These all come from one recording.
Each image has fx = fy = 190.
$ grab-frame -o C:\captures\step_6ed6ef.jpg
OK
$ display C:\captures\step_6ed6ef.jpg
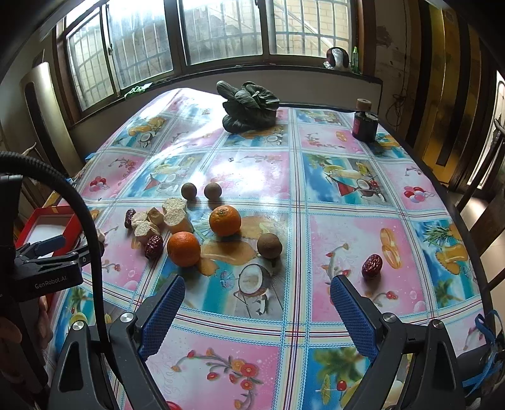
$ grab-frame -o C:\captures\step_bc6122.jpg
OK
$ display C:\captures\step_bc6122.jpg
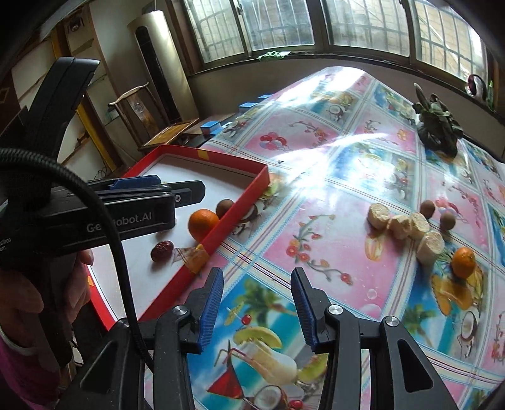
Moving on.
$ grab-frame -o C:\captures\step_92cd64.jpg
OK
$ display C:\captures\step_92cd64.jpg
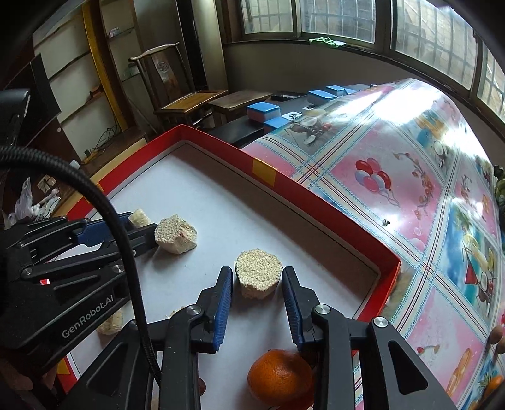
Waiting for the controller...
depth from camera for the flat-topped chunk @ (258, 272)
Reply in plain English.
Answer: The flat-topped chunk @ (258, 272) is at a depth of 11 cm.
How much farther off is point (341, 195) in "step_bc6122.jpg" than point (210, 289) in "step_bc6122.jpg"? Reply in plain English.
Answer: The range offset of point (341, 195) in "step_bc6122.jpg" beyond point (210, 289) in "step_bc6122.jpg" is 13 cm.
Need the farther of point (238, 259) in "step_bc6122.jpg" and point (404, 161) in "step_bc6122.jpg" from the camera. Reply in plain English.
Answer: Measured from the camera, the farther of point (238, 259) in "step_bc6122.jpg" and point (404, 161) in "step_bc6122.jpg" is point (404, 161) in "step_bc6122.jpg".
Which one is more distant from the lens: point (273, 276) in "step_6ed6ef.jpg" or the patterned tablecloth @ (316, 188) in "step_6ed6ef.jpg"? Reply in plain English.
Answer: Depth comparison of point (273, 276) in "step_6ed6ef.jpg" and the patterned tablecloth @ (316, 188) in "step_6ed6ef.jpg": the farther is the patterned tablecloth @ (316, 188) in "step_6ed6ef.jpg".
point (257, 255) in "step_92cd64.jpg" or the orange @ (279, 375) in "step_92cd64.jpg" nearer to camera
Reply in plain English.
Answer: In the comparison between point (257, 255) in "step_92cd64.jpg" and the orange @ (279, 375) in "step_92cd64.jpg", the closer to the camera is the orange @ (279, 375) in "step_92cd64.jpg".
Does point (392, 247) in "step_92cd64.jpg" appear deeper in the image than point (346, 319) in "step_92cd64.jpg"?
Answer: yes
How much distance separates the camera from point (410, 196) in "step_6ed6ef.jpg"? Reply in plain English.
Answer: Point (410, 196) in "step_6ed6ef.jpg" appears at a camera distance of 23 cm.
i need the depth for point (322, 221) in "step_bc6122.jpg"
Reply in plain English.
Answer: Measured from the camera, point (322, 221) in "step_bc6122.jpg" is 20 cm away.
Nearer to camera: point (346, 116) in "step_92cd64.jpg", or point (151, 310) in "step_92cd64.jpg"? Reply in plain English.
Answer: In the depth comparison of point (346, 116) in "step_92cd64.jpg" and point (151, 310) in "step_92cd64.jpg", the closer one is point (151, 310) in "step_92cd64.jpg".
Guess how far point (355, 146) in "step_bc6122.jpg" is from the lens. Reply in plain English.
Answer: Seen from the camera, point (355, 146) in "step_bc6122.jpg" lies at a depth of 28 cm.
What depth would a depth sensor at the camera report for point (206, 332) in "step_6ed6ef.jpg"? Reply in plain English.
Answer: Point (206, 332) in "step_6ed6ef.jpg" appears at a camera distance of 14 cm.
